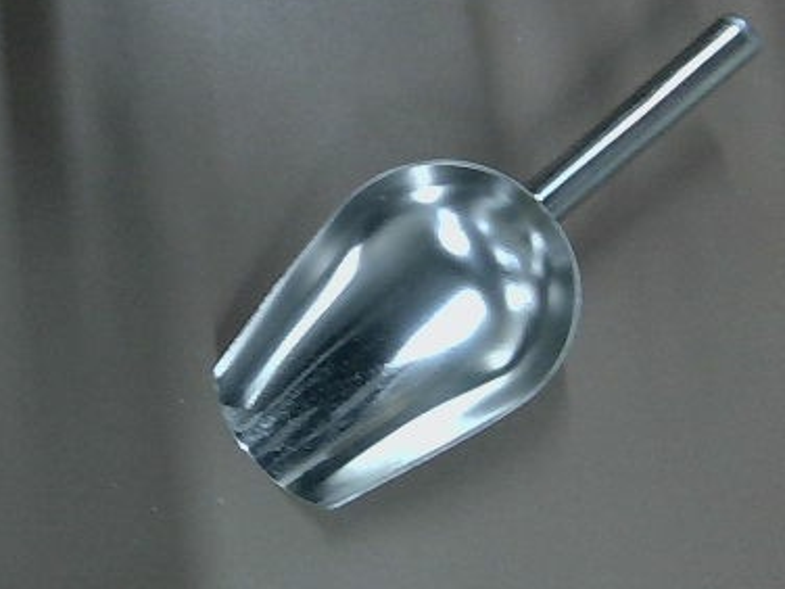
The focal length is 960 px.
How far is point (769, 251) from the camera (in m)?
0.381
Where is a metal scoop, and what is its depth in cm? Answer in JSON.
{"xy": [420, 320], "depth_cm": 36.3}
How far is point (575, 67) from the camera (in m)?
0.392
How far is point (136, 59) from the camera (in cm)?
40.4
